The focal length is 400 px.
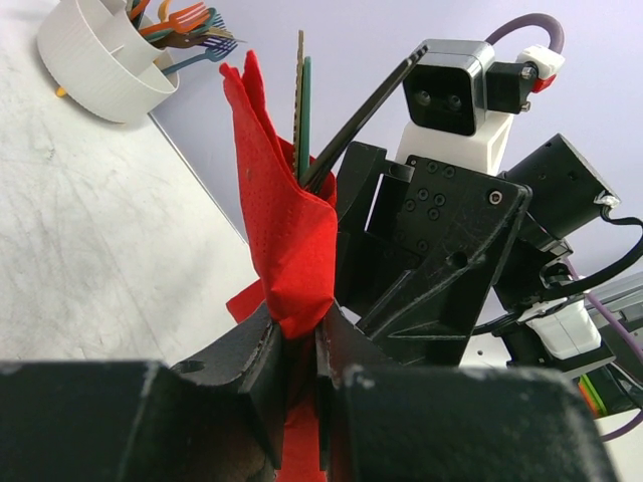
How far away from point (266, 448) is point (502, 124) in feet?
0.650

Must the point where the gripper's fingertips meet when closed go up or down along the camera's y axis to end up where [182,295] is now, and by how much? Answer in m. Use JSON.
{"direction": "down", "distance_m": 0.047}

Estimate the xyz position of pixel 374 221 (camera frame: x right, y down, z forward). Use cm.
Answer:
(3.3, -1.5, 24.0)

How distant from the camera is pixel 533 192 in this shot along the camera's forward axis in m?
0.246

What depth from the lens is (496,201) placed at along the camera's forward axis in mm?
179

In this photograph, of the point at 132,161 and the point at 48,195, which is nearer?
the point at 48,195

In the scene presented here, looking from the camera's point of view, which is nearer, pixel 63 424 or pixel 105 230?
pixel 63 424

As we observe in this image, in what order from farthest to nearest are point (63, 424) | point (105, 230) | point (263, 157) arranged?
1. point (105, 230)
2. point (263, 157)
3. point (63, 424)

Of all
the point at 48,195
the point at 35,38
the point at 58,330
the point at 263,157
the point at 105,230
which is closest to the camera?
the point at 263,157

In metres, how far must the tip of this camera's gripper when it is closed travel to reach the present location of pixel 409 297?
0.052

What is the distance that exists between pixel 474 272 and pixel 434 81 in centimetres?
9.7

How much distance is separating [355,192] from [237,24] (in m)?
0.526

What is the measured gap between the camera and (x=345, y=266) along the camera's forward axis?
225 mm

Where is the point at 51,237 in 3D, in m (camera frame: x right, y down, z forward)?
(-0.261, -0.008, 0.381)

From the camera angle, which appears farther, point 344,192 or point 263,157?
point 344,192

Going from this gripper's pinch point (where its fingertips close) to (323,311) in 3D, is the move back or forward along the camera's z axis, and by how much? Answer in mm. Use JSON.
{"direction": "back", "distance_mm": 39}

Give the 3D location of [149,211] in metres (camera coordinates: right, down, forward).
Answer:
(-0.225, -0.045, 0.520)

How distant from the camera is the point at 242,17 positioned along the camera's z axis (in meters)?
0.605

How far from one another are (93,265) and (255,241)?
372mm

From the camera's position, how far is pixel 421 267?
181 millimetres

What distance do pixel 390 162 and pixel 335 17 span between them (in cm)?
46.5

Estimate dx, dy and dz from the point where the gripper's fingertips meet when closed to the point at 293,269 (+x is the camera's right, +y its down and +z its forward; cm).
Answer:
(-0.2, -1.1, -4.5)

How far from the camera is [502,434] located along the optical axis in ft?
0.097

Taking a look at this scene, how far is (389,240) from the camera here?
0.228m

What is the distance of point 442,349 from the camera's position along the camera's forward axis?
0.653 feet

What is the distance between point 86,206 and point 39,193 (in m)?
0.050

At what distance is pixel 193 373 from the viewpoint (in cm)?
6.8
